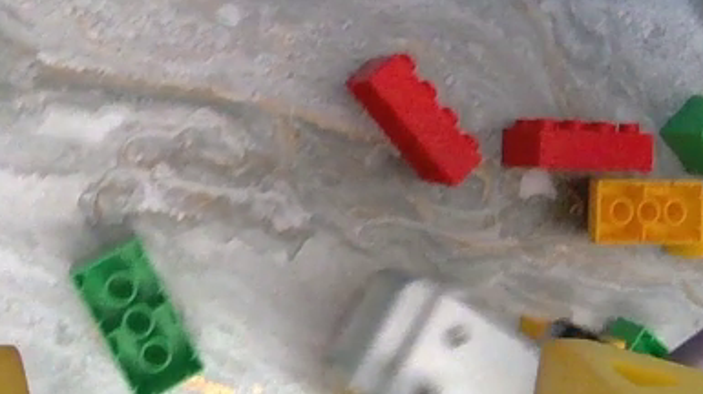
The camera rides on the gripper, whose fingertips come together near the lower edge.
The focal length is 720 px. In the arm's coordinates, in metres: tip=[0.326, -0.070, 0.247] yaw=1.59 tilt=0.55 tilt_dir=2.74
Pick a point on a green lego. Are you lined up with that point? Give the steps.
Green lego: pixel (136, 318)
Going straight down, the gripper lands at: (151, 216)
Error right in the image ≈ -0.008 m
Error up in the image ≈ -0.042 m
Image right, in the arm's axes = (cos(yaw), sin(yaw)) = (cos(1.59), sin(1.59)) = (-0.019, 1.000)
Image up, in the arm's axes = (-sin(yaw), cos(yaw)) = (-1.000, -0.019)
Move = error right × image right + error up × image up = -0.008 × (-0.019, 1.000) + (-0.042) × (-1.000, -0.019) = (0.042, -0.007) m
New position = tip + move = (0.326, -0.070) + (0.042, -0.007) = (0.368, -0.077) m
Distance to move = √(0.042² + (-0.007)²) = 0.043 m
Lined up (within 0.02 m)? 0.043 ≥ 0.02, so no
